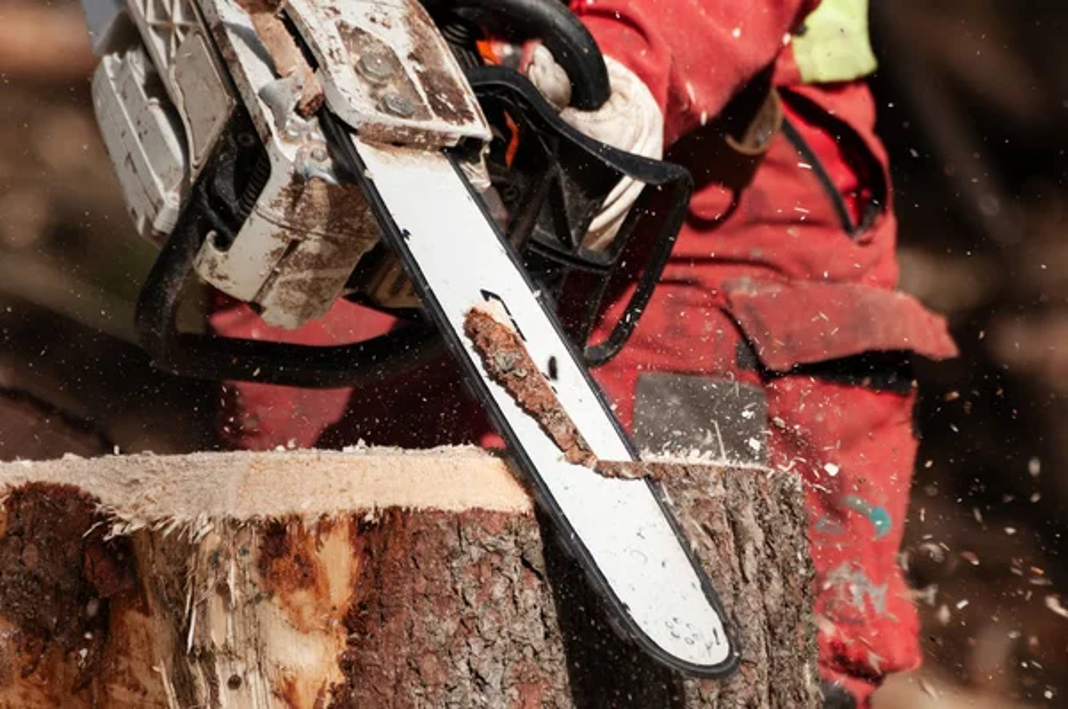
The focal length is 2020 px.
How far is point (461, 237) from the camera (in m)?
1.31
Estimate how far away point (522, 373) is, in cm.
128.1
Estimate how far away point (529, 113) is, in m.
1.44
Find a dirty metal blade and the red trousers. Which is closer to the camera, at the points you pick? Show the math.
Dirty metal blade: pixel (561, 488), depth ≈ 125.6 cm
Red trousers: pixel (753, 337), depth ≈ 183.4 cm
Compare the depths: 125.6 < 183.4
Closer to the camera: dirty metal blade
